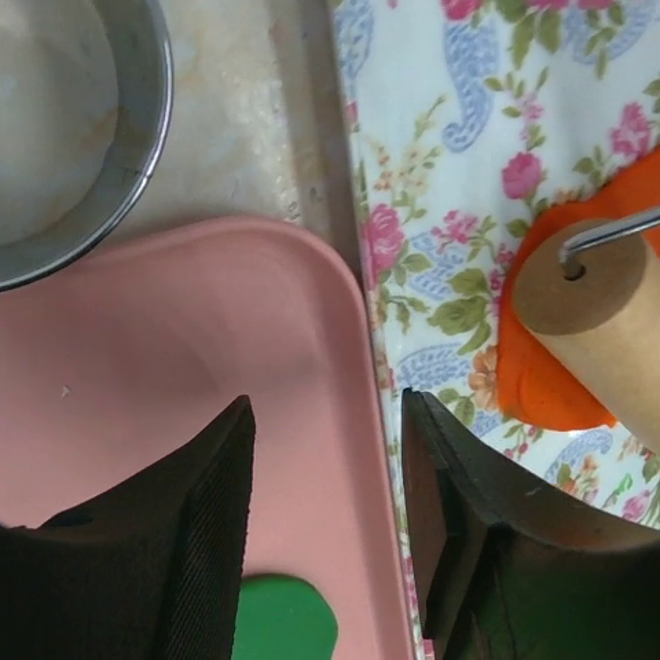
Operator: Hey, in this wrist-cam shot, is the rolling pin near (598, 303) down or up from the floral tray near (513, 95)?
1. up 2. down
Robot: 2
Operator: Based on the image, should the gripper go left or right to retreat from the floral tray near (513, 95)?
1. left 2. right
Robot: 1
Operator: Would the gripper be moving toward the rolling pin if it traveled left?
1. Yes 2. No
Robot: 2
